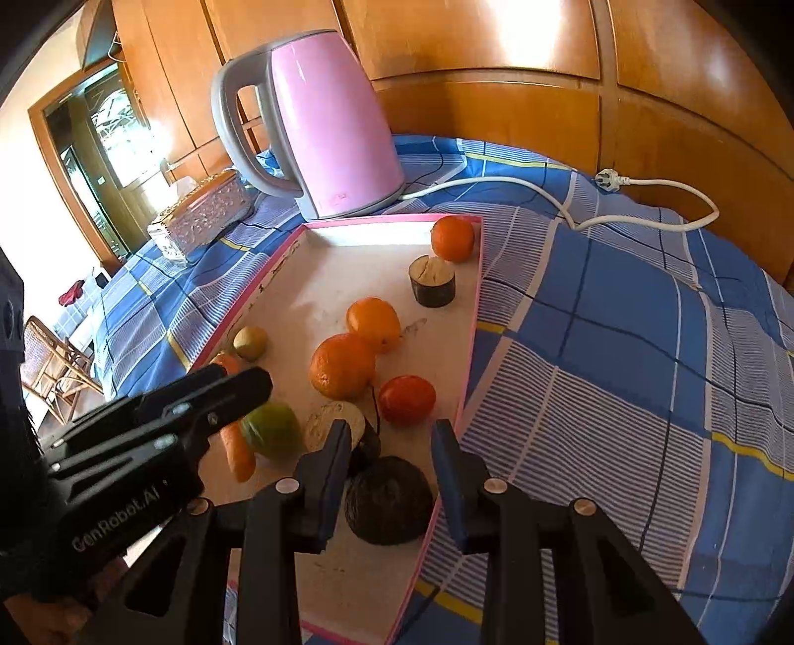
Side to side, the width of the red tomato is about 3 cm.
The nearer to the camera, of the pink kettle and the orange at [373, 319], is the orange.
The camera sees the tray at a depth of 11 cm.
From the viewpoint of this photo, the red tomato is 15 cm away.
